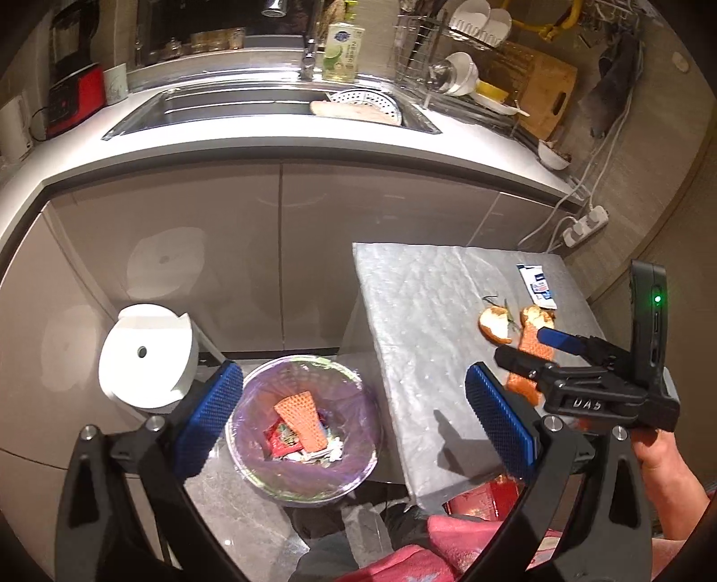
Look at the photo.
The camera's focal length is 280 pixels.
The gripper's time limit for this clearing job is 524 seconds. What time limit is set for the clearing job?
524 seconds
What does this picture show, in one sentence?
A wide-angle view of a kitchen with a sink and counter, a covered table holding a few bits of packaging and peel-like scraps, a lined bin, a white stool, and black grippers with blue pads.
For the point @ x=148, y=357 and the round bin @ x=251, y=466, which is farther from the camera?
The point @ x=148, y=357
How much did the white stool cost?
The photo can't tell us its price.
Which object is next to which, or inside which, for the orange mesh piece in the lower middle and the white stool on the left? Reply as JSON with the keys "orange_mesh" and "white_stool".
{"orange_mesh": "in the lined bin", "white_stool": "next to the bin, on its left"}
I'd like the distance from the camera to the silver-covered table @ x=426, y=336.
37.5 cm
